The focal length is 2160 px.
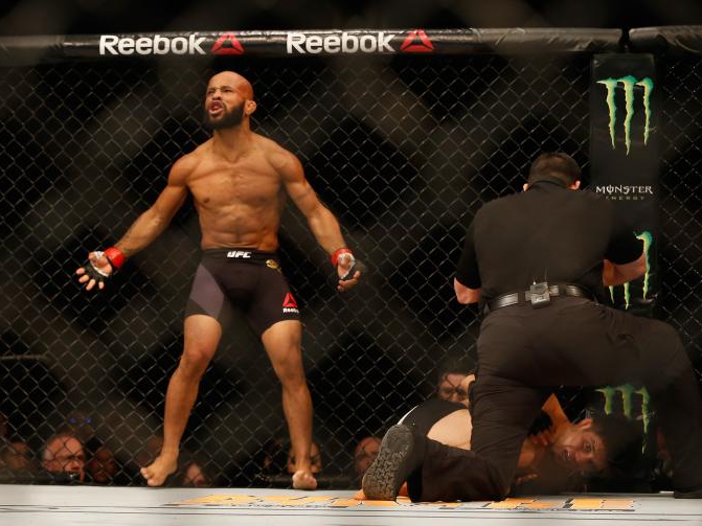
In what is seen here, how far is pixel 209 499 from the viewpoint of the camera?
16.2ft

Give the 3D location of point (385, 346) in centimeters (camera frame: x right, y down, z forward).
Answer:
(13, 32, 813)

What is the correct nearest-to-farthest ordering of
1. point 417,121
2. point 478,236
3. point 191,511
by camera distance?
point 191,511 → point 478,236 → point 417,121

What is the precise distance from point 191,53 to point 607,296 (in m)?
1.50

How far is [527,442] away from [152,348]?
309 centimetres

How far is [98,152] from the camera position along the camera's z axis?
26.8ft

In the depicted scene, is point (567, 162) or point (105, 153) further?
point (105, 153)

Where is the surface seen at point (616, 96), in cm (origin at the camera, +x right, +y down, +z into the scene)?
(75, -47, 608)

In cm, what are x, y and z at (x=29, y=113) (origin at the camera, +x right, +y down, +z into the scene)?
(-123, -57, 827)

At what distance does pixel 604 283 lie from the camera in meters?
5.50

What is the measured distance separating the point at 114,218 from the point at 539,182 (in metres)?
3.24

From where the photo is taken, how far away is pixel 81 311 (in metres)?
8.02

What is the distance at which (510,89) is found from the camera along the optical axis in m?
7.19

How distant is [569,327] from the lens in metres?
4.78

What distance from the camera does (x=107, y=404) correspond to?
26.4 ft

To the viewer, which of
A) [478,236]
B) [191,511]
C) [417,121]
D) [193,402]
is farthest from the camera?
[417,121]

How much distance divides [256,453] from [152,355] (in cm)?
84

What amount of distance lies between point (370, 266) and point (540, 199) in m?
3.03

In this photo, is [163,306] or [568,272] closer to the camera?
[568,272]

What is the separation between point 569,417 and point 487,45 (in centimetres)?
194

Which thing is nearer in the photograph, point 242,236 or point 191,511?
point 191,511

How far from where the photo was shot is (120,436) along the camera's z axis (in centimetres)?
818

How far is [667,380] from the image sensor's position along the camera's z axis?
490 cm
